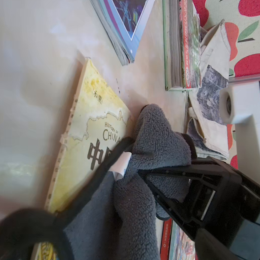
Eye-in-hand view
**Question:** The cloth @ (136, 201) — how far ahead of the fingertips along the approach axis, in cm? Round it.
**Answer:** 4 cm

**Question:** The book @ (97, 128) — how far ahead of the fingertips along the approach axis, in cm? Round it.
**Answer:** 7 cm

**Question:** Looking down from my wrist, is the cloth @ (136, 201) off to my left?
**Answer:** no

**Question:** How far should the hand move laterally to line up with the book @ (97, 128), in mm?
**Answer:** left 14 mm

